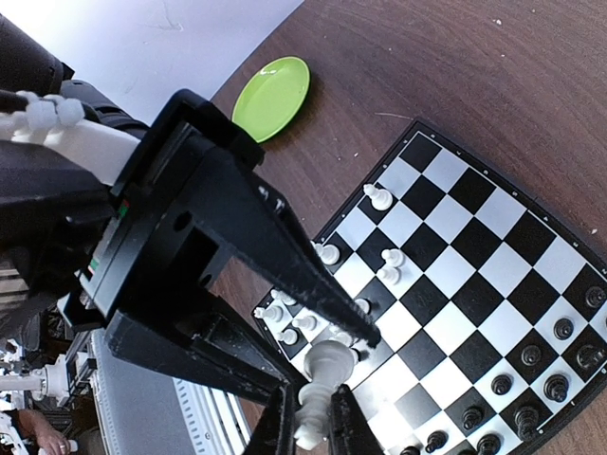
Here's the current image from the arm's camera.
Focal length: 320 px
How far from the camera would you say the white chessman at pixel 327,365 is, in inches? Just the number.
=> 4.2
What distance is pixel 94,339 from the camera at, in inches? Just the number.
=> 26.6
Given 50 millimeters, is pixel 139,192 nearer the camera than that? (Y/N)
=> N
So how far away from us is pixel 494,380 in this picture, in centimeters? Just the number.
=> 19.1
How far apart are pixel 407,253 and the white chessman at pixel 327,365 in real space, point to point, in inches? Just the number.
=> 7.1
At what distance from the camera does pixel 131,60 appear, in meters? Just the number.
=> 0.501
